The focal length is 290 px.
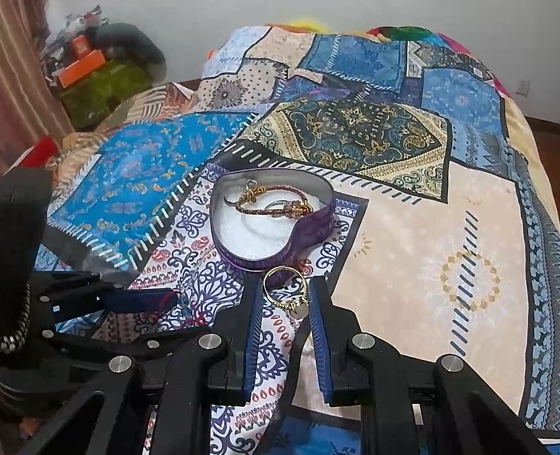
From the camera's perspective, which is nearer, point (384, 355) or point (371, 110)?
point (384, 355)

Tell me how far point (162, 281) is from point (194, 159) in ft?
0.531

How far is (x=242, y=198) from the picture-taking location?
0.768 ft

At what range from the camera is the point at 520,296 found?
172 millimetres

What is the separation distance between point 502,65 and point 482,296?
5.175 feet

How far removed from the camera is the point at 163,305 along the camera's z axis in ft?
0.646

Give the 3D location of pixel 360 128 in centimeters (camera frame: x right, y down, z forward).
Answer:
(9.0, -11.0, 30.7)

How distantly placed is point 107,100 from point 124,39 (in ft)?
1.541

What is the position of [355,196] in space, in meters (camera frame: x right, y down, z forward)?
(0.069, -0.027, 0.259)

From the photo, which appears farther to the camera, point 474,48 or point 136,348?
point 474,48

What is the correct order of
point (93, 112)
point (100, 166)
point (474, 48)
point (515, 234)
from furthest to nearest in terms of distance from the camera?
point (93, 112)
point (474, 48)
point (100, 166)
point (515, 234)

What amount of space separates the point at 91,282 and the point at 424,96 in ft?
2.117

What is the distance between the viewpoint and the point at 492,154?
0.283m

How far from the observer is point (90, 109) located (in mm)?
1329

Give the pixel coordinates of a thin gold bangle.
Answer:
[285, 284]

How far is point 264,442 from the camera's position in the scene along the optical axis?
0.126 meters

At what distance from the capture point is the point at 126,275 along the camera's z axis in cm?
23.4

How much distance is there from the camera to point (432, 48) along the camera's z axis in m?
0.549
